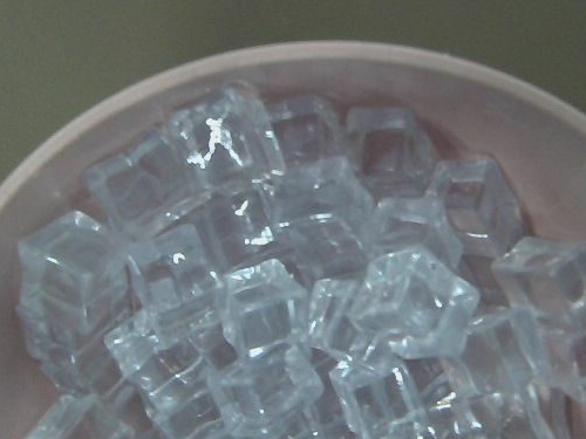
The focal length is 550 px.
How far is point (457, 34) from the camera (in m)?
0.21
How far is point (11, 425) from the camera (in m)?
0.16
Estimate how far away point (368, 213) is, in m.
0.15
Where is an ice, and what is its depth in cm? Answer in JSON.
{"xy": [393, 155], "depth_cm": 15.8}
